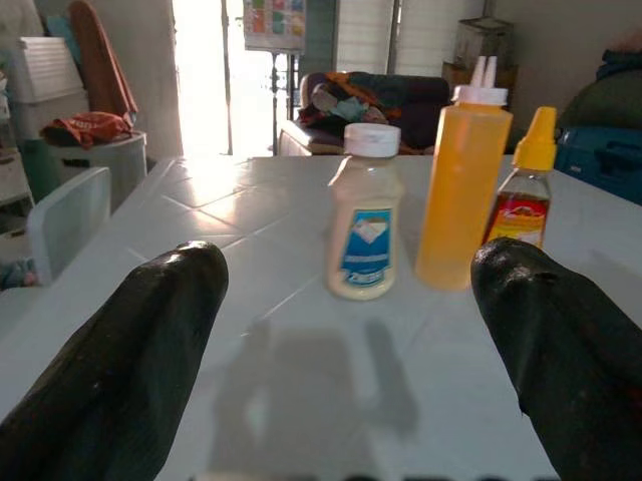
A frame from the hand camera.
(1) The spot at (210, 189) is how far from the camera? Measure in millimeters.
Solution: It's 605 mm away.
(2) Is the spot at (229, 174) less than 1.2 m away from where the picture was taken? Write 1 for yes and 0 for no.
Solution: 1
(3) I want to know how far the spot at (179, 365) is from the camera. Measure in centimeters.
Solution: Maybe 7.4 cm.
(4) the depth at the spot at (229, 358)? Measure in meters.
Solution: Looks like 0.274 m.
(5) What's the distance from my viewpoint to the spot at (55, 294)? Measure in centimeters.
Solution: Roughly 33.8 cm.
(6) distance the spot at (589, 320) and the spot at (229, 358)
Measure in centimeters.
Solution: Close to 24.4 cm.
